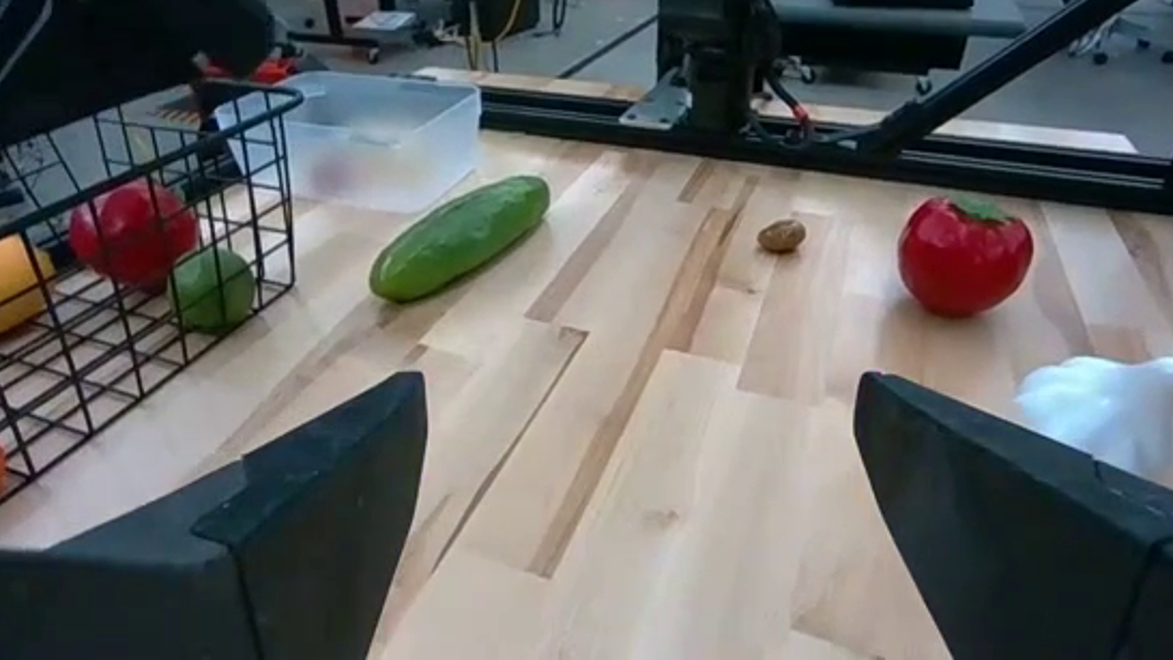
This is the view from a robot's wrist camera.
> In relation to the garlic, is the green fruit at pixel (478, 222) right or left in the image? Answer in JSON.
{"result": "left"}
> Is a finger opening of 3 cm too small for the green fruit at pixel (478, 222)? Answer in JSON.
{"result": true}
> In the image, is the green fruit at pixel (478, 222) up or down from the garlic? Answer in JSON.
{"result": "up"}
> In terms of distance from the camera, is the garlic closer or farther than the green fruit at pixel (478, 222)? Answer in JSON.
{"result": "closer"}
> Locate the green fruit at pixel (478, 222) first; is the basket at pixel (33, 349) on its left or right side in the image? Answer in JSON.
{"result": "left"}
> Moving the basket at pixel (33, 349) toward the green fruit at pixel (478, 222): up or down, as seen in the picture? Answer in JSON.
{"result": "up"}
